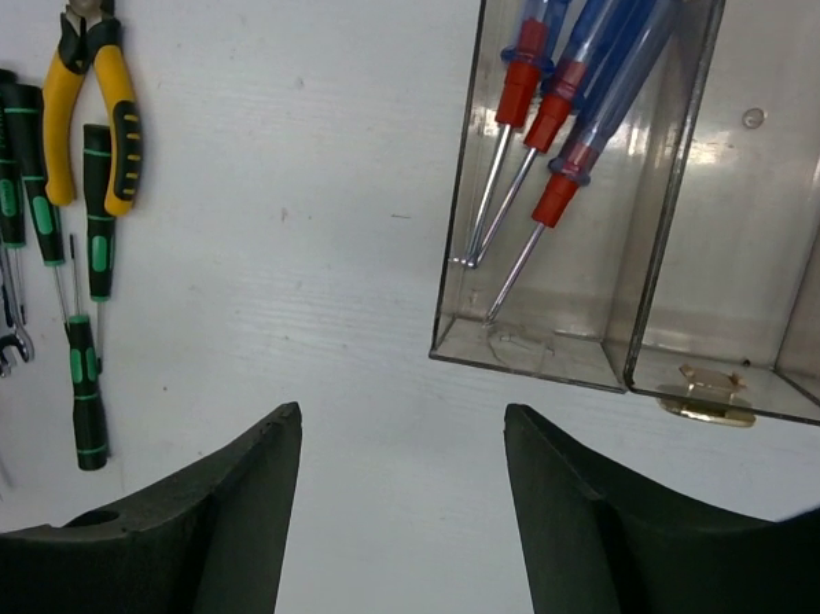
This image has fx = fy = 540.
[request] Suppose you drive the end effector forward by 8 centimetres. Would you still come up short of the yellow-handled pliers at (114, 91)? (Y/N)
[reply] Y.
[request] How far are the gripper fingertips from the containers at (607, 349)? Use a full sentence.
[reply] The distance from the fingertips to the containers at (607, 349) is 14.4 centimetres.
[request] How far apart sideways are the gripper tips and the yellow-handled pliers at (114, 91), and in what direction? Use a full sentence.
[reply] The horizontal offset in the image from the tool tip to the yellow-handled pliers at (114, 91) is 14.6 centimetres to the left.
